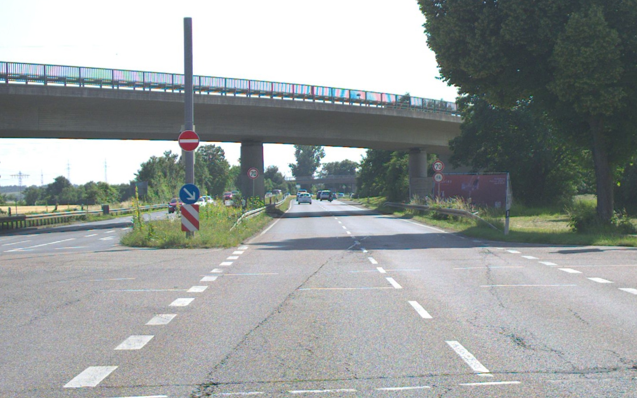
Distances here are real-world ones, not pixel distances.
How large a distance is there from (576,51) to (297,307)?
31224mm

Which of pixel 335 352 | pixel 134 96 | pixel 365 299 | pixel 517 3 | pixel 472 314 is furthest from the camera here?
pixel 134 96

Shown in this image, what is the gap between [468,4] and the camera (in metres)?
52.2

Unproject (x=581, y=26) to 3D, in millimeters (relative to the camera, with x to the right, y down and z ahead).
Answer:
(8608, -5600, 49454)

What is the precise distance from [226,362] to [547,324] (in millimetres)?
5200

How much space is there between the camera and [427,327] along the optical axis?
17.1m

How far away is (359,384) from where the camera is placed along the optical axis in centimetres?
1206

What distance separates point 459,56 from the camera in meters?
53.2

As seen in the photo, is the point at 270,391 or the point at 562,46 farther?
the point at 562,46

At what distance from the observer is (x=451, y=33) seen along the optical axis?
53764mm

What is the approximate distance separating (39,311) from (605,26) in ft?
108

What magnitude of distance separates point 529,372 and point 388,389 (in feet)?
5.31

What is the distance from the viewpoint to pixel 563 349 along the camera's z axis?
14.8m

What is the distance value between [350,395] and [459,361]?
247 cm

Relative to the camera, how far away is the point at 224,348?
1491cm

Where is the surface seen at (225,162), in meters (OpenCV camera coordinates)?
(-2.64, -1.02, 42.90)

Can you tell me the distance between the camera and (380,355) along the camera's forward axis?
14.2m

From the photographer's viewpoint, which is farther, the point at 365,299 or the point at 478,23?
the point at 478,23

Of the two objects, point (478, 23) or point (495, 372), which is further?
point (478, 23)

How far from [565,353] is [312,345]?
8.41 ft

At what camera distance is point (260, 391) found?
37.9 feet

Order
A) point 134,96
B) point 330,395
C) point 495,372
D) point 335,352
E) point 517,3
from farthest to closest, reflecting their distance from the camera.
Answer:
point 134,96 → point 517,3 → point 335,352 → point 495,372 → point 330,395

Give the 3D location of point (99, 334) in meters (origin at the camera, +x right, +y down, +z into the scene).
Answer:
(-2.36, 1.45, 16.35)
